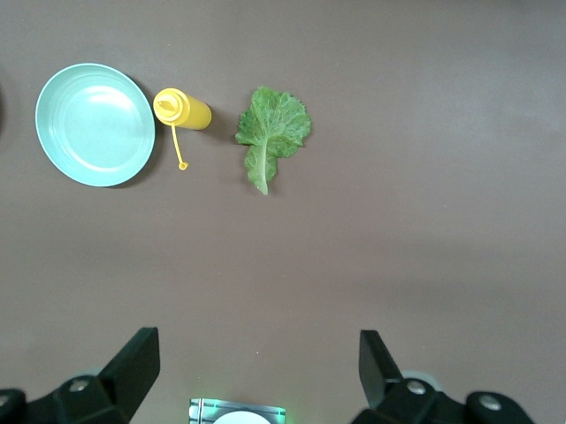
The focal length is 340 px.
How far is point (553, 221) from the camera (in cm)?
61.2
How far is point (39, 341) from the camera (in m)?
0.679
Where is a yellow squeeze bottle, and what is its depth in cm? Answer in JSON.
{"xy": [178, 109], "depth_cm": 43.6}
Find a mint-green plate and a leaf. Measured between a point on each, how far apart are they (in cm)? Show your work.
Mint-green plate: at (95, 124), depth: about 58.3 cm
Leaf: at (274, 127), depth: about 56.6 cm
Gap across the image: about 30.9 cm
Depth gap = 58.3 - 56.6 = 1.7 cm
Total distance = sqrt(gap across the image^2 + depth gap^2) = sqrt(30.9^2 + 1.7^2) = 30.9 cm
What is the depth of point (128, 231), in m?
0.628
